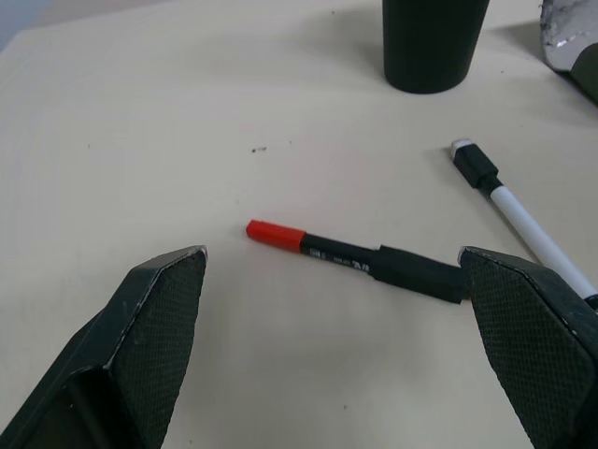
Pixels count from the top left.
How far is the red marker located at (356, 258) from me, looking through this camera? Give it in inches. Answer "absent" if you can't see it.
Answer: 6.8 in.
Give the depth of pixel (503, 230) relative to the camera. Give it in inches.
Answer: 7.0 in.
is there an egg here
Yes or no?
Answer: No.
